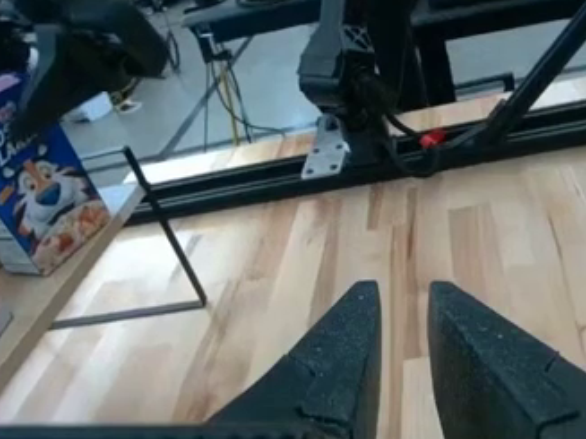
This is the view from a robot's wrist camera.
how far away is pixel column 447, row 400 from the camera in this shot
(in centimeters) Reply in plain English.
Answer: Roughly 8.9 cm.
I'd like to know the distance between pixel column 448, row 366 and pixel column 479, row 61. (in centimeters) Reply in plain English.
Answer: I'd say 273.5 cm.
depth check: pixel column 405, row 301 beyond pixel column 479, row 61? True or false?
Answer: False.
